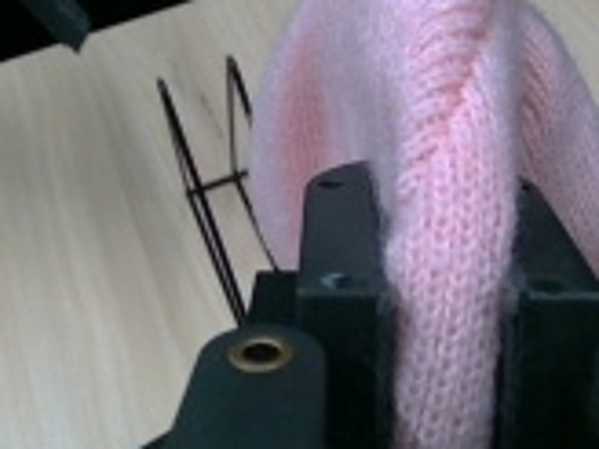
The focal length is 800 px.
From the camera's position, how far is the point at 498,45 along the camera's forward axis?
86 millimetres

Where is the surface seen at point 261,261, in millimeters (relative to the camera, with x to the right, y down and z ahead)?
(-22, 21, 487)

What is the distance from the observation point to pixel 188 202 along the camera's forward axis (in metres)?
0.523

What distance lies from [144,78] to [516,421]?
1.828 ft

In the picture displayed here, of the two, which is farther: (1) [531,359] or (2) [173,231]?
(2) [173,231]

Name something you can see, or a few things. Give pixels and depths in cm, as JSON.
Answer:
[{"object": "beanie", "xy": [440, 129], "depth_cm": 8.3}, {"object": "rack", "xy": [213, 184], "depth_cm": 52.8}]

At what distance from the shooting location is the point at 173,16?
0.644 metres

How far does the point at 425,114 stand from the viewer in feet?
0.276

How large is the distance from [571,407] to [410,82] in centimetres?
3.7

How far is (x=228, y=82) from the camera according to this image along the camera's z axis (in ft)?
1.930

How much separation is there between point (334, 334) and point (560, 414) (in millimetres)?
24

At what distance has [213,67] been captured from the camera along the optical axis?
0.599 metres

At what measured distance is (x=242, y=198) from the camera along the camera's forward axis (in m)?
0.517

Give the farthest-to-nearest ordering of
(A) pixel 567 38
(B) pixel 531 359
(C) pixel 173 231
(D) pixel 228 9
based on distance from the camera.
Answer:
(D) pixel 228 9 > (A) pixel 567 38 > (C) pixel 173 231 > (B) pixel 531 359

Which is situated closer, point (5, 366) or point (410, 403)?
point (410, 403)

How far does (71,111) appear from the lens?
1.931ft

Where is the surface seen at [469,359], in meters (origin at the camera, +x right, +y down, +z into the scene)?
(0.017, 0.013, 0.080)

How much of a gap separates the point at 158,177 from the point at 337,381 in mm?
473
